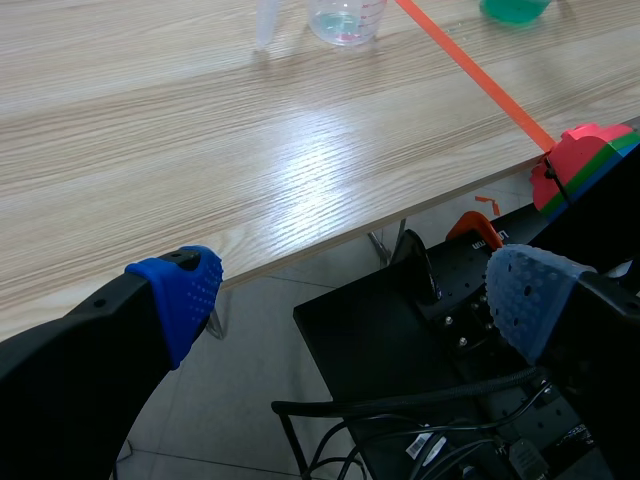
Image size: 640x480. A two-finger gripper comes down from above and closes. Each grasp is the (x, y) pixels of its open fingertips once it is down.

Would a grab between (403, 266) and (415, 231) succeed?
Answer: Yes

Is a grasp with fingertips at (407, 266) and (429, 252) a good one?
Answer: Yes

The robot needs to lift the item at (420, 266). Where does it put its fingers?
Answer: [[406, 280], [429, 238]]

